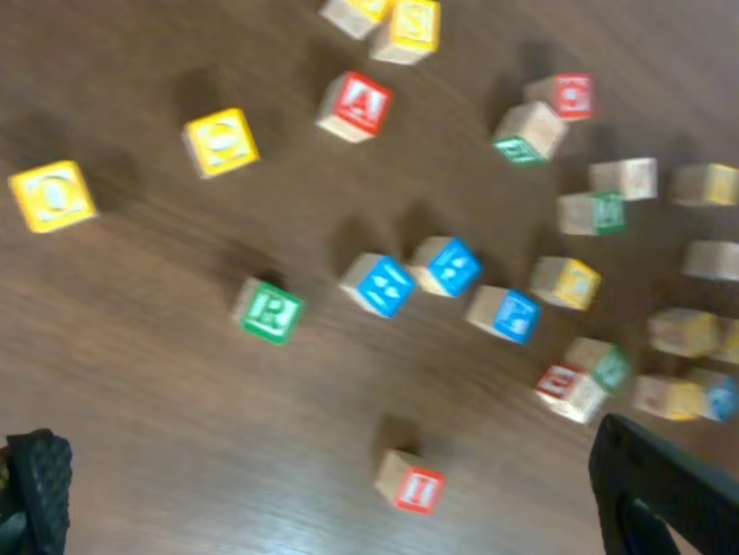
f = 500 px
(1) To find the block @ (48, 187) in the image after spotting the red-marked cube @ (565, 90), should I look right or left?
Solution: left
(2) Which image direction, right or left, takes a centred tool toward the block @ (48, 187)?
Solution: left
(3) Is the gripper's right side, from the camera's view, the side facing the red-marked cube @ (565, 90)?
Solution: yes
